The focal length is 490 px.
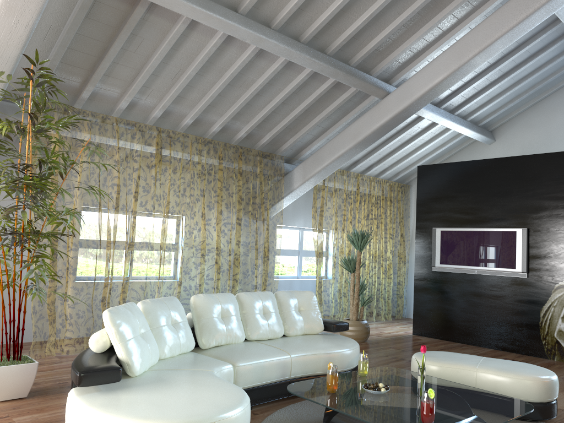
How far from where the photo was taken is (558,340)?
6.00 metres

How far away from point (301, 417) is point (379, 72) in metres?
4.29

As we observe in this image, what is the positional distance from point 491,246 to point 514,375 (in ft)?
10.7

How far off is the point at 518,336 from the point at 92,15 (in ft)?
20.2

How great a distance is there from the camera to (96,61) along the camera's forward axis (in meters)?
4.82

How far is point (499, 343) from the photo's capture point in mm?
6506

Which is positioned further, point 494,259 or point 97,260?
point 97,260

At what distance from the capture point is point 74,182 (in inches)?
407

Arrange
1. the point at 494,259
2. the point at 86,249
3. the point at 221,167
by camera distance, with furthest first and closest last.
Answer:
the point at 221,167 → the point at 86,249 → the point at 494,259

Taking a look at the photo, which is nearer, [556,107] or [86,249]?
[556,107]

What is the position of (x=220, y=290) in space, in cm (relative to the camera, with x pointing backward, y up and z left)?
(-1013, -164, 129)

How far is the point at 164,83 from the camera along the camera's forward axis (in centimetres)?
536

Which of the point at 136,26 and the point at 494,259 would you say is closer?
the point at 136,26

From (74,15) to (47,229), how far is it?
6.78m

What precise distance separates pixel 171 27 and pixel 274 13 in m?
1.03

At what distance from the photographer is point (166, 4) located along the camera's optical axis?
13.5 ft

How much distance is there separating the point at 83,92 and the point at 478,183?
524 cm

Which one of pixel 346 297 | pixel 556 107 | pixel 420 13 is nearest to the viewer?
pixel 420 13

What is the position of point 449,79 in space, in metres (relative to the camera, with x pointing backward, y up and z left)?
(-5.73, 1.55, -1.97)

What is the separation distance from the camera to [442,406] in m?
2.93

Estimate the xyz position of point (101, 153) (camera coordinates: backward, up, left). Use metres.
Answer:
(-10.65, 1.26, 3.95)

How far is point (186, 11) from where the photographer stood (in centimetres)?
424

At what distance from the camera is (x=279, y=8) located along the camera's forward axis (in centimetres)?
483
